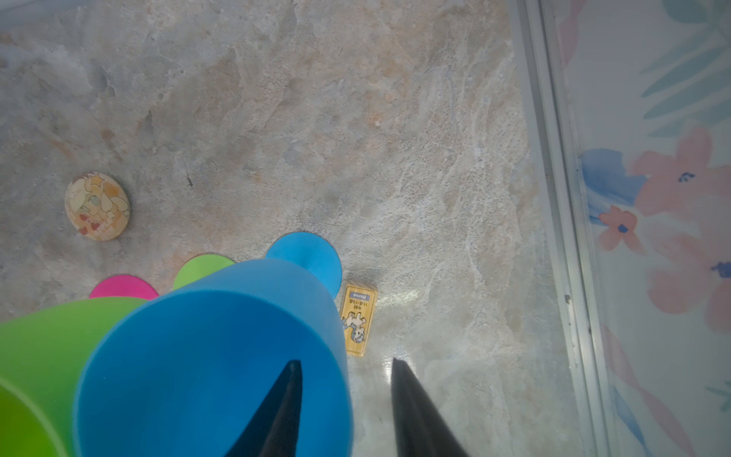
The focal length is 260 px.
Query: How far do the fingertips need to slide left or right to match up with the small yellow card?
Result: 14 millimeters right, approximately.
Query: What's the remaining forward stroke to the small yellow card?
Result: I'd say 115 millimeters.
